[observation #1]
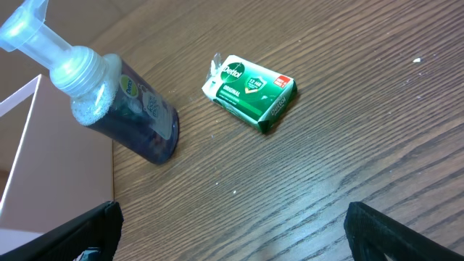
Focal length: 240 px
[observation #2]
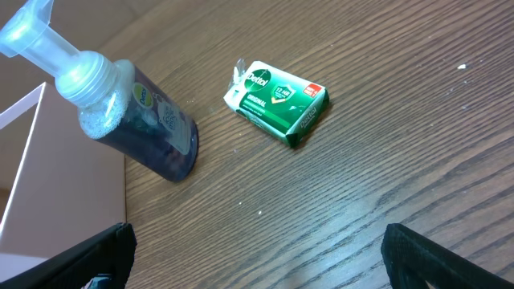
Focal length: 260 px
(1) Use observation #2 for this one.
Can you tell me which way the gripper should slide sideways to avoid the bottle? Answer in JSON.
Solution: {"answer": "right"}
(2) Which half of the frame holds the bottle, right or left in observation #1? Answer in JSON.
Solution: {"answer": "left"}
